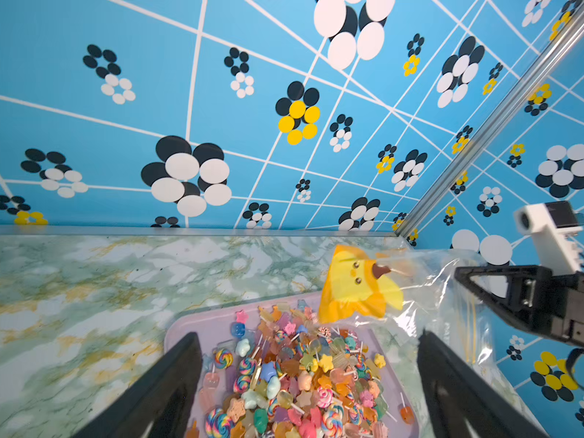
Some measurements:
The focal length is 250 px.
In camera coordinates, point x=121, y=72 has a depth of 13.3 in.
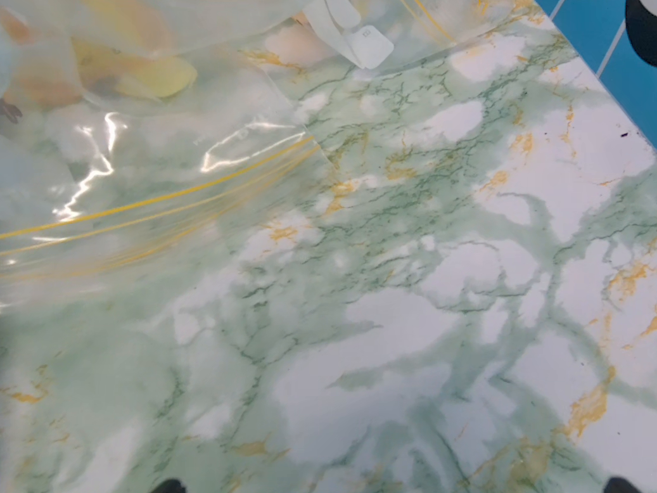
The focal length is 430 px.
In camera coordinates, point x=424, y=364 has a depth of 7.2 in.
